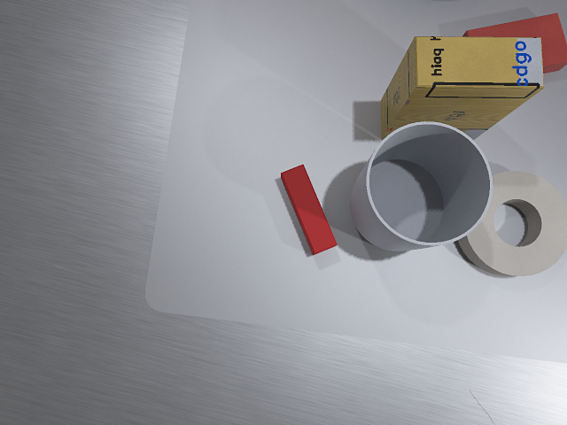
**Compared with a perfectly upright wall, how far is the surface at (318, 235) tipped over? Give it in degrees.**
roughly 90°

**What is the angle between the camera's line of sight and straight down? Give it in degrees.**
roughly 8°

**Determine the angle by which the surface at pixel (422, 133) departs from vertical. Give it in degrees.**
roughly 0°

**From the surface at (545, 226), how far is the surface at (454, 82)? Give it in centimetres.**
roughly 13.4 cm

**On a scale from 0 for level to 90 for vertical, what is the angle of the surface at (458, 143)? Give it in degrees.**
roughly 90°

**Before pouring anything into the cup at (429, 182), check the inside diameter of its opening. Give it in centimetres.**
roughly 6.5 cm

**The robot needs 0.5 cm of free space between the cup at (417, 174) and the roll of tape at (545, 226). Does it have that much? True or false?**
true

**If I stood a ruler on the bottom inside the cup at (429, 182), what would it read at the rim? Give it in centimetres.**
roughly 7.6 cm

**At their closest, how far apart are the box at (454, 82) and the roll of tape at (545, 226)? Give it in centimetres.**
roughly 3.0 cm

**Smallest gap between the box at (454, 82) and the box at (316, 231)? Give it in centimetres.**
roughly 6.1 cm

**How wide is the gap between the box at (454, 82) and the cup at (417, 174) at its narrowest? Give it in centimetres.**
roughly 1.4 cm

